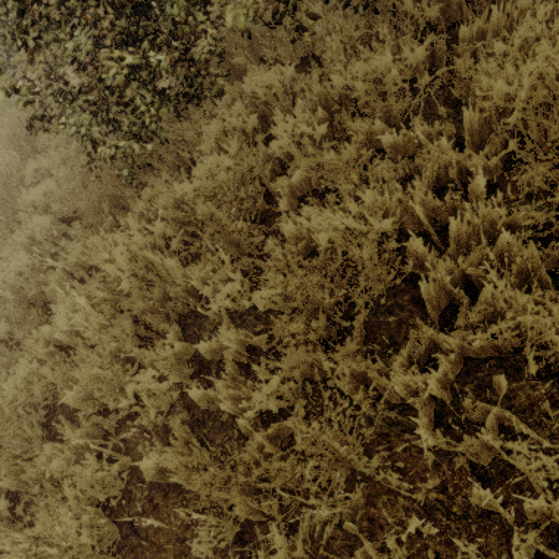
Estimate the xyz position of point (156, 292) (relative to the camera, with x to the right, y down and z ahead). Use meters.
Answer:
(-0.98, 0.10, 3.57)

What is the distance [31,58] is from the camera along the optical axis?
2.52 m

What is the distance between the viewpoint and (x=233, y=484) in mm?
2851

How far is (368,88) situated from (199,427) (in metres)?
2.72

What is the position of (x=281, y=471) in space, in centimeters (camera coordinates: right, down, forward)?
(-1, 101, 249)

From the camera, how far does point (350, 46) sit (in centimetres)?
422

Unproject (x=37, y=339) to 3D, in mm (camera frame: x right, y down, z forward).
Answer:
(-2356, 579, 4251)

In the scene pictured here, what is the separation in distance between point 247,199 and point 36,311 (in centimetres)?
254

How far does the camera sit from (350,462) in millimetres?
2762

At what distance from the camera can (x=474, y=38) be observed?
376 cm

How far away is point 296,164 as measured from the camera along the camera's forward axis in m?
3.89

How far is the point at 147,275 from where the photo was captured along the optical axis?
3811mm

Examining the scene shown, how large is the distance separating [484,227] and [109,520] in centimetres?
305

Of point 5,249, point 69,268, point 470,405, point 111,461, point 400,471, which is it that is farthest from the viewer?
point 5,249

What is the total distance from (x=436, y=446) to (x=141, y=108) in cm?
280

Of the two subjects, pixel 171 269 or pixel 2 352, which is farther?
pixel 2 352

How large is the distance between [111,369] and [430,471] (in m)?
2.43

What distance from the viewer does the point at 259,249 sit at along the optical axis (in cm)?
390

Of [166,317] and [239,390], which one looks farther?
[166,317]

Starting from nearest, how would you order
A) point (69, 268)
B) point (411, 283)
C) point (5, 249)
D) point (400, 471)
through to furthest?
point (400, 471) → point (411, 283) → point (69, 268) → point (5, 249)

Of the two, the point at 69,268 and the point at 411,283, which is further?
the point at 69,268

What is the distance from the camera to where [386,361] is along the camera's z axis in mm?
2989

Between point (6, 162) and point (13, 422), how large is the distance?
373cm
